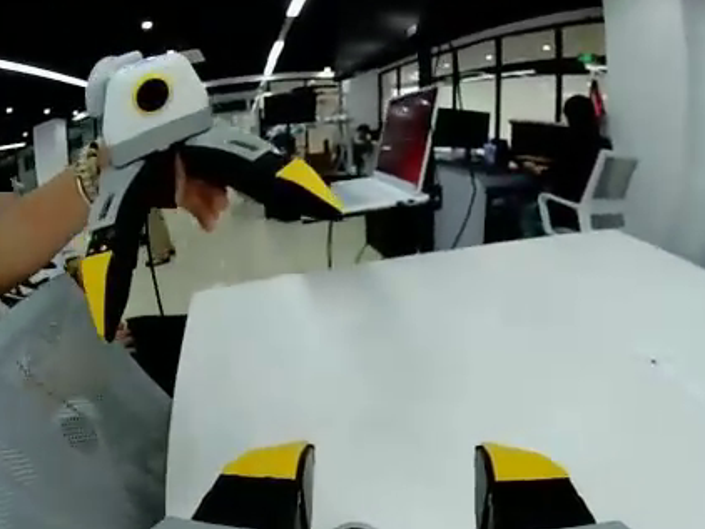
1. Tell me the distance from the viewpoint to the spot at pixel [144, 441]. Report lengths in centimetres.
Roughly 28.5 centimetres
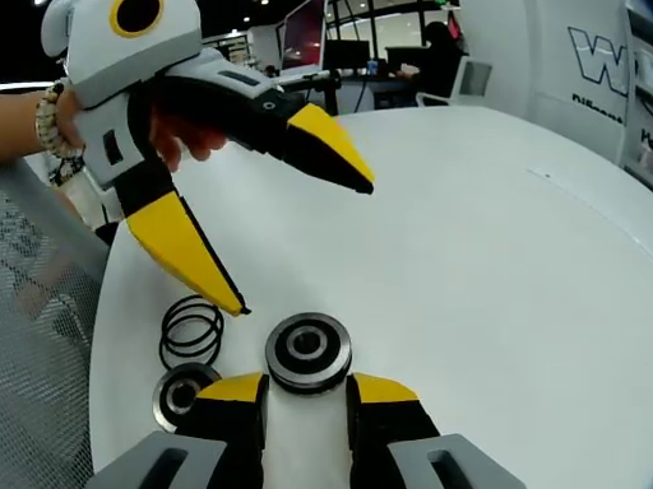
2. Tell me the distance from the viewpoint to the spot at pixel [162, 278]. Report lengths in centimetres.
Roughly 19.4 centimetres
